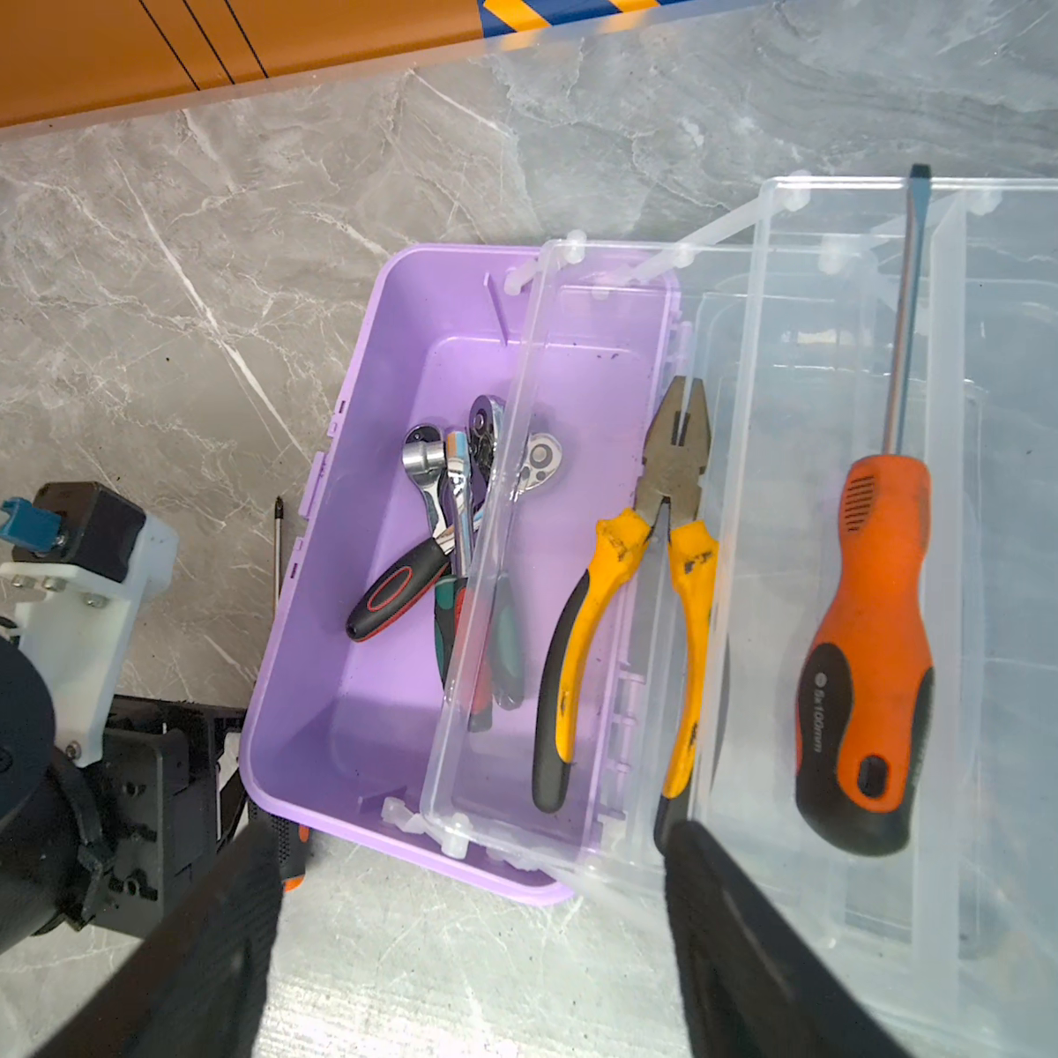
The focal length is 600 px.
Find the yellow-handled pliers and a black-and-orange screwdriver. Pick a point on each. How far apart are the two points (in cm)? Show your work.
Yellow-handled pliers: pixel (675, 446), depth ≈ 23.3 cm
Black-and-orange screwdriver: pixel (863, 692), depth ≈ 15.7 cm
Difference across the image ≈ 7.3 cm
Depth difference = 23.3 - 15.7 = 7.6 cm
Distance = √(difference across the image² + depth difference²) = √(7.3² + 7.6²) = 10.5 cm
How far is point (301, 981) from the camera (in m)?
0.293
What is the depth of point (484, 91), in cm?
44.3
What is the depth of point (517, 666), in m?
0.297
